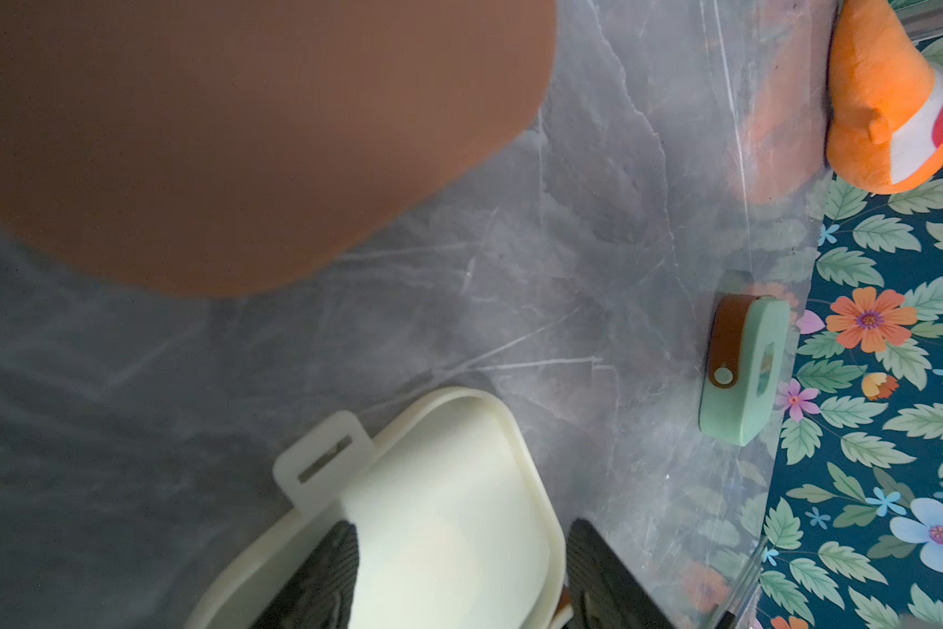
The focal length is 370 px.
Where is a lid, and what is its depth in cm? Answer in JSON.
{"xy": [462, 562], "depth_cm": 13.0}
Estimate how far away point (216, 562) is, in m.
0.080
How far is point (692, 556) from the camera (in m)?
0.342
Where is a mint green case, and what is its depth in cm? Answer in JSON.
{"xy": [735, 409], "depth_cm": 26.9}
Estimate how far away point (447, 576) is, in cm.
12.6
